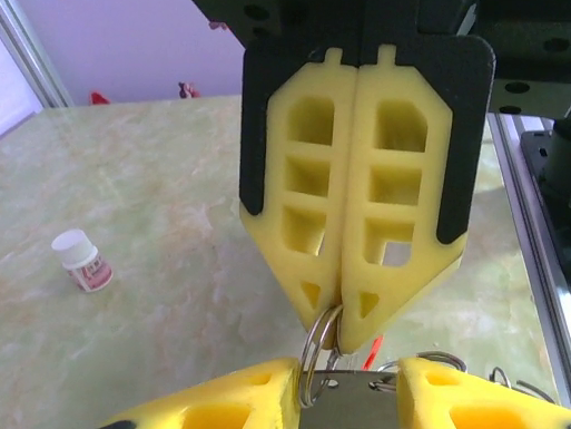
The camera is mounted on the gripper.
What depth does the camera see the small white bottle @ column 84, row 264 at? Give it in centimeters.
approximately 36.0 cm
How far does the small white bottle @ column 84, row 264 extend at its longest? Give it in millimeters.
approximately 56 mm
